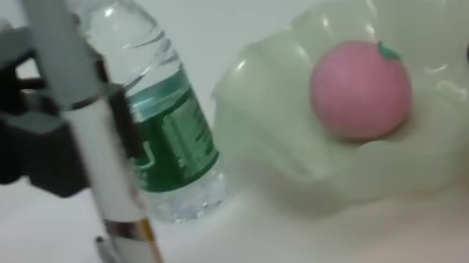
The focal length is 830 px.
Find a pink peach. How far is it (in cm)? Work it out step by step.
Location: (358, 92)
Edge pixels: (310, 91), (410, 91)
Apparent size = 410 - 310 = 100 px
Real size ≈ 6.1 cm
Distance from the camera = focal length × real size / apparent size = 830 × 6.1 / 100 = 50.6 cm
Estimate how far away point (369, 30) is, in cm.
60.2
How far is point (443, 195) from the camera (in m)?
0.467
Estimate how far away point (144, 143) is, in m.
0.509
